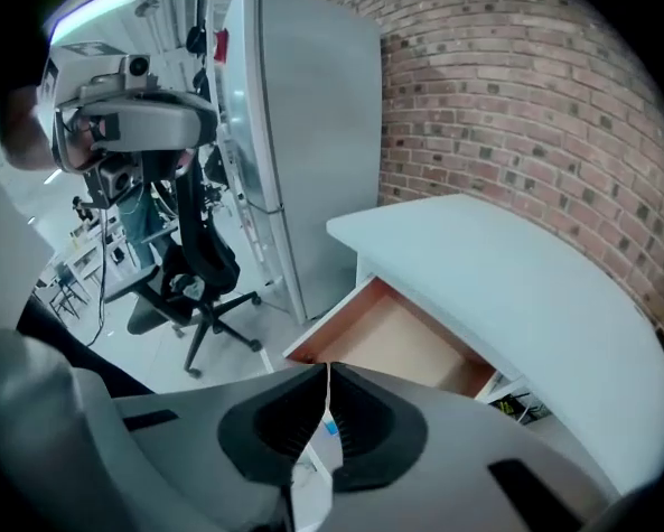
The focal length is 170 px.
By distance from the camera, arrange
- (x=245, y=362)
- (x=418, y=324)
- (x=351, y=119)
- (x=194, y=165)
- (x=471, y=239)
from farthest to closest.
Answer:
(x=245, y=362)
(x=351, y=119)
(x=194, y=165)
(x=418, y=324)
(x=471, y=239)

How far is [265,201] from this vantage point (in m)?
0.512

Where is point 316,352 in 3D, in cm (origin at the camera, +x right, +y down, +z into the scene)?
(-3.8, 20.8, 37.6)

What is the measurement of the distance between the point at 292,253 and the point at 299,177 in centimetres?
28.9

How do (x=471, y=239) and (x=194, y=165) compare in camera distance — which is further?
(x=194, y=165)

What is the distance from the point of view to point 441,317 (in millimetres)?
146

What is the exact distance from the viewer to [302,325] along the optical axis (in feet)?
3.096

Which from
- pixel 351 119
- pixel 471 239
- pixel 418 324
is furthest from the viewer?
pixel 351 119

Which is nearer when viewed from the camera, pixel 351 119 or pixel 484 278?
pixel 484 278

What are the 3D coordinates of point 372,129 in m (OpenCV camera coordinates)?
(0.167, -0.574, 0.595)

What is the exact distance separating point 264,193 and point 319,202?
8.36 inches

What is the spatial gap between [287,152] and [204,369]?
1.177m

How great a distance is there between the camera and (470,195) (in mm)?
500

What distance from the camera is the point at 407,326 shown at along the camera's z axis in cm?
35.9

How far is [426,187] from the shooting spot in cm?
64.1

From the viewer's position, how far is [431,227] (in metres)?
0.275

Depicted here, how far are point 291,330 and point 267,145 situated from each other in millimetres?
886

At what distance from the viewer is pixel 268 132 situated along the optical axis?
0.402 m

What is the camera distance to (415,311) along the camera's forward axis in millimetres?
357

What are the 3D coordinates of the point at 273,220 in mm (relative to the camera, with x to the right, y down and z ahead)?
(-201, -161, 560)

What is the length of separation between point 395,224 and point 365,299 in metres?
0.182

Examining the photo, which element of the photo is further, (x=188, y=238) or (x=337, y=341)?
(x=188, y=238)

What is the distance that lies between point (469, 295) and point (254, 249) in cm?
110.3
